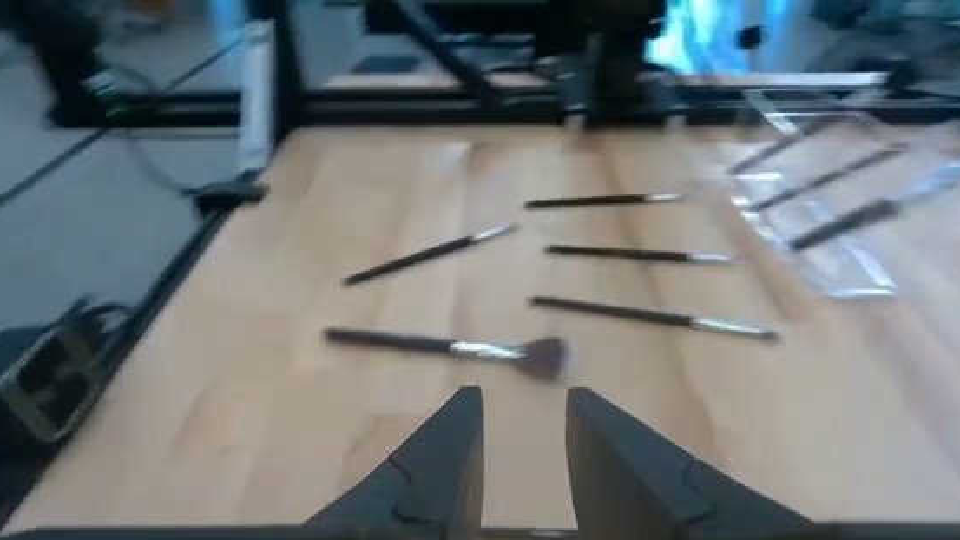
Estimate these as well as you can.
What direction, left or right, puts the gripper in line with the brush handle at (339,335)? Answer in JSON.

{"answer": "left"}

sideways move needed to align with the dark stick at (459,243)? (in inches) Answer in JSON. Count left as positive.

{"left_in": 0.9}

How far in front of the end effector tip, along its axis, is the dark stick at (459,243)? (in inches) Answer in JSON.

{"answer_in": 12.5}

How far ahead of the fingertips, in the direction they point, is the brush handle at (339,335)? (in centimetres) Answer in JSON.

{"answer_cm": 22.3}

